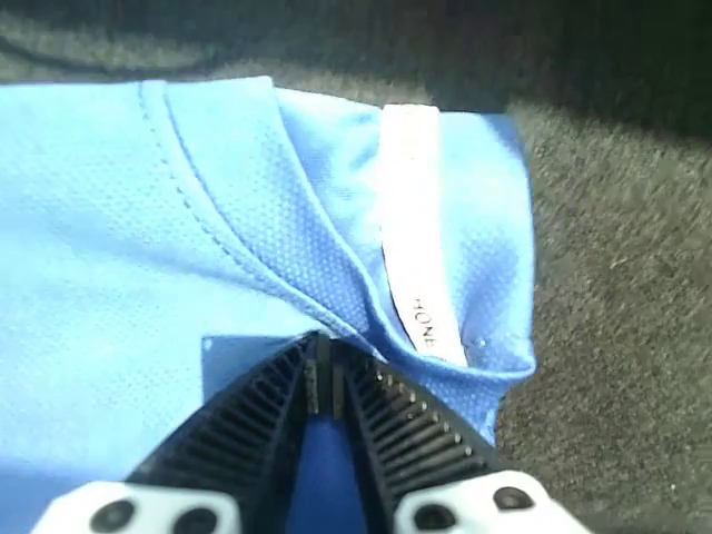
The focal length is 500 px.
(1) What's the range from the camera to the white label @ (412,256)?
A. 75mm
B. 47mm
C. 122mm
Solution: C
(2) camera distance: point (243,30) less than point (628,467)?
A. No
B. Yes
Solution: B
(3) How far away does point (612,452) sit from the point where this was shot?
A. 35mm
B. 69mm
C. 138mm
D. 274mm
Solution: C
